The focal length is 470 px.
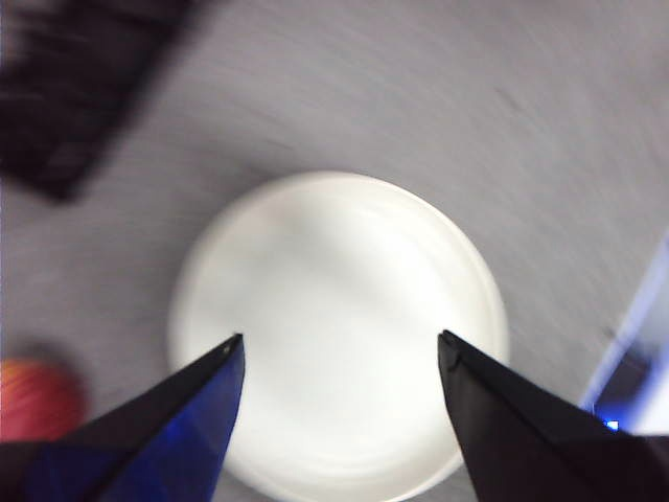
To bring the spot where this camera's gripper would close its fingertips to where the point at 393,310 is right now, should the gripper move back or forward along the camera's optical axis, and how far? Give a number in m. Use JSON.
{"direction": "forward", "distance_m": 0.169}

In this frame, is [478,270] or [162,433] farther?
[478,270]

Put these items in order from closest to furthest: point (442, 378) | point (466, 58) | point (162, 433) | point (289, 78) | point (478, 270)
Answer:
point (162, 433) < point (442, 378) < point (478, 270) < point (466, 58) < point (289, 78)

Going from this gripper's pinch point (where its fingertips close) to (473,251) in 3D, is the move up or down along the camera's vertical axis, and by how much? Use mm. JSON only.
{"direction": "up", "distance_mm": 27}

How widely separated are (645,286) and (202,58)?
0.35 metres

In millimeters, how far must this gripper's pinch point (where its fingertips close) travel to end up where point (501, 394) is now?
50

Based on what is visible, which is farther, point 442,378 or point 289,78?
point 289,78

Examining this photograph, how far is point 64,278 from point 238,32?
229 millimetres

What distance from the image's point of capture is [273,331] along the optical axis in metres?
0.31

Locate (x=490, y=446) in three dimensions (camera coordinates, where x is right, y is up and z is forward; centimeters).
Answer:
(3.1, -4.0, 9.8)

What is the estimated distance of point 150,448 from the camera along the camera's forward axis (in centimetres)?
7.9

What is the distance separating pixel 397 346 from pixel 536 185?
0.14 metres

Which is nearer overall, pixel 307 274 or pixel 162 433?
pixel 162 433

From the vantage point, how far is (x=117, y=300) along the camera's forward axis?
346 millimetres

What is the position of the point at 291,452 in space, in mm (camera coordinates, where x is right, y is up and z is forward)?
(-32, -124, 294)

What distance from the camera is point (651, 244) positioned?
29.0 cm

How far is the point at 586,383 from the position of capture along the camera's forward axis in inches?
11.08

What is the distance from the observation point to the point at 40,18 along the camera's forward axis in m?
0.37

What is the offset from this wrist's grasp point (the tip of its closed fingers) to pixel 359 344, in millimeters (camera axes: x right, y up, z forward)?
(11, -33, 169)

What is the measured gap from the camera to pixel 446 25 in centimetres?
33.9

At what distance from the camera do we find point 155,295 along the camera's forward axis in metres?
0.34

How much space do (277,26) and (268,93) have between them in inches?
2.14

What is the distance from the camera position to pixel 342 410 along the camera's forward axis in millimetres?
296

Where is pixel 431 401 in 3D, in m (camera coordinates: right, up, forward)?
(0.054, -0.091, 0.287)

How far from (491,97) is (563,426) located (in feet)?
0.94

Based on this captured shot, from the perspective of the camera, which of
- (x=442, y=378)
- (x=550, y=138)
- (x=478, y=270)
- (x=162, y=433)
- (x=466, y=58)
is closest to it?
(x=162, y=433)

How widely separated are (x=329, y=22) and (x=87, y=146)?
0.681 ft
